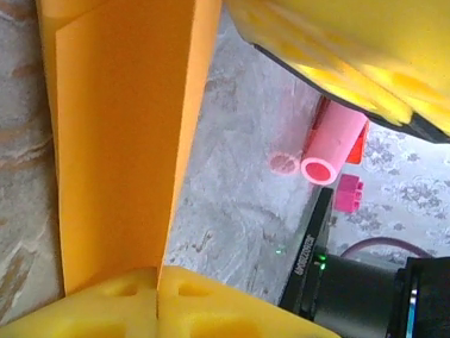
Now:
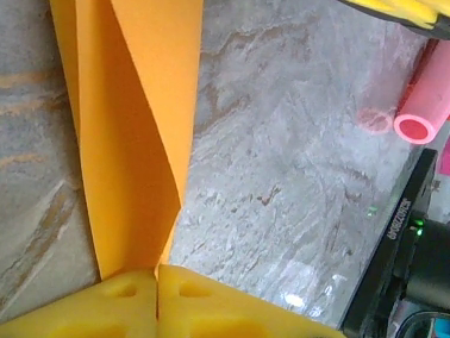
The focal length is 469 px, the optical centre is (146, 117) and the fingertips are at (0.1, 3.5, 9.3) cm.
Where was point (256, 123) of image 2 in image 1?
[193, 172]
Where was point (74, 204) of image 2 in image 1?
[29, 267]
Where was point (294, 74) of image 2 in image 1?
[224, 124]
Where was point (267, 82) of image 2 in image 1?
[202, 133]
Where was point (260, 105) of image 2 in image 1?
[196, 155]
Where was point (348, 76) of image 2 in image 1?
[266, 124]
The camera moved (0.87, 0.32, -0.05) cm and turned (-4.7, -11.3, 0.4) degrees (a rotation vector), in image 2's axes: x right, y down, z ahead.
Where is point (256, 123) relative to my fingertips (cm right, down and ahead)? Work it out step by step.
Match in image 1: (193, 172)
Lens distortion: small
With the camera's turn undone = (193, 172) rotated by (4.7, 11.3, -0.4) degrees = (289, 134)
Shift in x = 289 - 256 = 33 px
Pixels from centre = 289 - 146 = 143 px
Depth = (focal length * move right - pixels from centre * move ahead) / shift = (469 * 0.87 - 143 * (-0.05)) / 33 = (408.03 - (-7.15)) / 33 = 415.18 / 33 = 12.6 cm
Right of the camera = (x - centre x) * depth / focal length = (256 - 146) * 12.6 / 469 = 3.0 cm
Down from the camera = (y - centre y) * depth / focal length = (123 - 117) * 12.6 / 469 = 0.2 cm
Offset = (right, down, depth) - fingertips = (3.0, 0.2, 12.6) - (0.1, 3.5, 9.3) = (2.9, -3.3, 3.3) cm
If I closed now, would that point be between the fingertips? no
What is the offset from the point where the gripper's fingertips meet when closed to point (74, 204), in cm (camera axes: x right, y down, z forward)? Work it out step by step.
Match in image 1: (29, 267)
Lens distortion: small
With the camera's turn undone = (29, 267) rotated by (4.7, 11.3, -0.4) degrees = (126, 222)
Shift in x = 126 - 74 = 52 px
Pixels from centre = 126 - 146 = -20 px
Depth = (focal length * move right - pixels from centre * move ahead) / shift = (469 * 0.87 - (-20) * (-0.05)) / 52 = (408.03 - 1) / 52 = 407.03 / 52 = 7.8 cm
Right of the camera = (x - centre x) * depth / focal length = (74 - 146) * 7.8 / 469 = -1.2 cm
Down from the camera = (y - centre y) * depth / focal length = (204 - 117) * 7.8 / 469 = 1.4 cm
Offset = (right, down, depth) - fingertips = (-1.2, 1.4, 7.8) - (0.1, 3.5, 9.3) = (-1.3, -2.1, -1.5) cm
If I closed now, would that point be between the fingertips? no
